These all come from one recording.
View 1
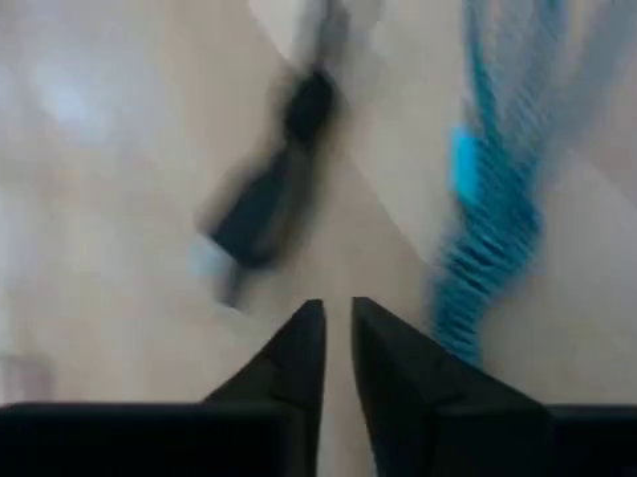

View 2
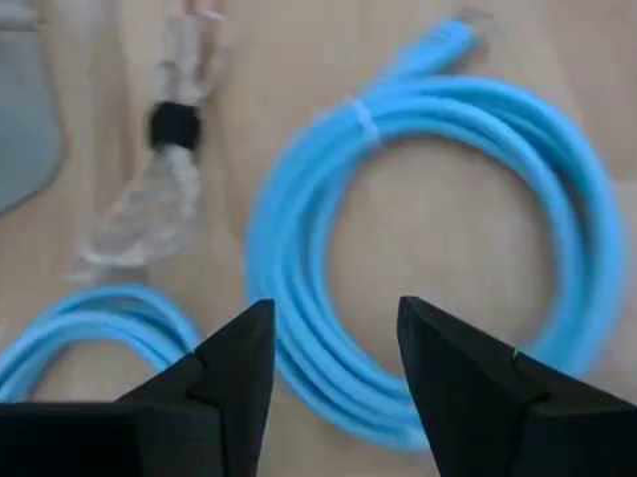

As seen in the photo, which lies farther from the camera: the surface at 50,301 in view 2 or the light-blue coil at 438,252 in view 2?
The surface at 50,301 in view 2.
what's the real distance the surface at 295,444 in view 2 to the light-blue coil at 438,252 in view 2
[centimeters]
~9 centimeters.
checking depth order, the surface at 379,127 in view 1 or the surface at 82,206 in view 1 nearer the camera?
The surface at 379,127 in view 1.
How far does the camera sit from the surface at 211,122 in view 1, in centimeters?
~18 centimeters.
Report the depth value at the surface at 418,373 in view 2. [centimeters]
~9 centimeters.
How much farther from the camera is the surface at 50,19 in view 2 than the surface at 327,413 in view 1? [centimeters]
12 centimeters.
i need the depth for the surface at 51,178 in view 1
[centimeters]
~23 centimeters.
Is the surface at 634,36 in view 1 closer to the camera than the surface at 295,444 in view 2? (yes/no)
Yes.
